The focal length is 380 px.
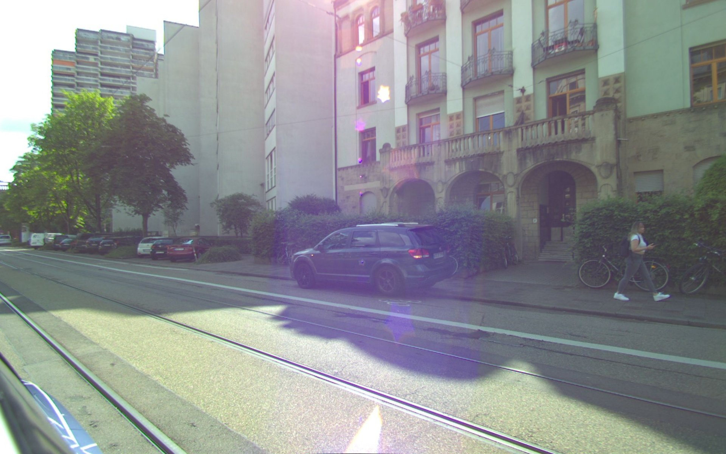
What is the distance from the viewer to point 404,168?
57.8 ft

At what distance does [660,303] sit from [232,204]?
27.9 meters

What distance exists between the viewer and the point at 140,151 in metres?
28.1

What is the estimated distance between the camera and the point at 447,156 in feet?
53.4

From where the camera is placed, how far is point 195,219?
44499mm

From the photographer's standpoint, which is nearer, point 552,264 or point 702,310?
point 702,310

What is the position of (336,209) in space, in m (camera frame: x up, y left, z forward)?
(0.80, 1.05, 18.99)

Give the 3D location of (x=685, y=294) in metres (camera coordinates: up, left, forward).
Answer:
(-1.40, -6.85, 7.87)

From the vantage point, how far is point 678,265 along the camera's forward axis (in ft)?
27.0

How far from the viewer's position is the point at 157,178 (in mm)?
28213

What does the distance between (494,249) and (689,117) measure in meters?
7.74

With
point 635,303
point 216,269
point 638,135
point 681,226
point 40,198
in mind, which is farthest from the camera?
point 40,198

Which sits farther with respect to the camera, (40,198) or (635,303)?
(40,198)

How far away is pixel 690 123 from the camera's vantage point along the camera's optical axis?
494 inches

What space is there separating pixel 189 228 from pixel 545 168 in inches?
1573

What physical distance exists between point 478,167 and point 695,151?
6.83m

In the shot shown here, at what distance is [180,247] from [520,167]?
59.5 ft

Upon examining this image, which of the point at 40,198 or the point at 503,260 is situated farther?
the point at 40,198

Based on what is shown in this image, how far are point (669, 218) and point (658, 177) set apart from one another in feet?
21.1

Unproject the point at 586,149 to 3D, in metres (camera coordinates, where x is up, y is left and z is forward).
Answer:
(2.52, -7.77, 12.78)

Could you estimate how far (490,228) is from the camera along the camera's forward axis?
41.0ft

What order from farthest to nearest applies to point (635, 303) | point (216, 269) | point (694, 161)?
point (216, 269), point (694, 161), point (635, 303)

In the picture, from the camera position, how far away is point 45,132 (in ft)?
113
